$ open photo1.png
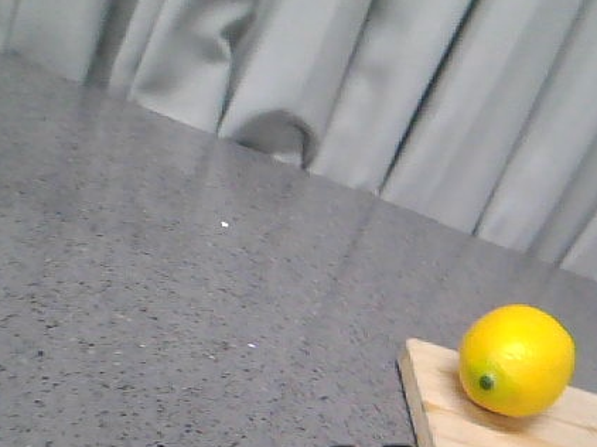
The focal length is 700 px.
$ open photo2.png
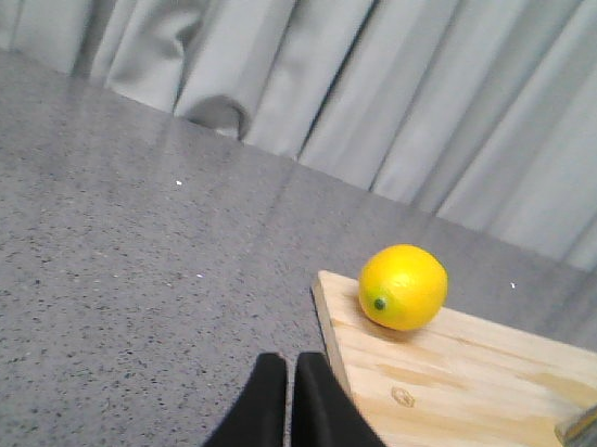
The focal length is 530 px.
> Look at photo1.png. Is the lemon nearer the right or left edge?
Right.
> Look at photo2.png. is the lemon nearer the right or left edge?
Right.
